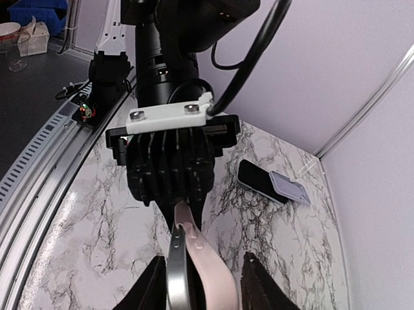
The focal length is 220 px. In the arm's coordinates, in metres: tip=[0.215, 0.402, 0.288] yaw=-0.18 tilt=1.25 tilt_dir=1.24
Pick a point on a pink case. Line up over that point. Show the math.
Pink case: at (213, 272)
Going straight down, the gripper lands at: (204, 266)
Gap right in the image ≈ -0.006 m (measured in the arm's xy plane; from this camera angle, the point appears right of the landing spot)
Gap up in the image ≈ -0.007 m
Image right, in the arm's axes = (cos(yaw), sin(yaw)) = (cos(-0.18), sin(-0.18)) = (0.984, -0.179)
Image up, in the arm's axes = (-sin(yaw), cos(yaw)) = (0.179, 0.984)
Move = gap right · image right + gap up · image up = -0.006 · (0.984, -0.179) + (-0.007) · (0.179, 0.984) = (-0.007, -0.006) m
Goal = tip + move = (0.215, 0.402) + (-0.007, -0.006) = (0.208, 0.396) m
Length of the move = √((-0.007)² + (-0.006)²) = 0.009 m
Already lined up (within 0.02 m)? 0.009 < 0.02, so yes
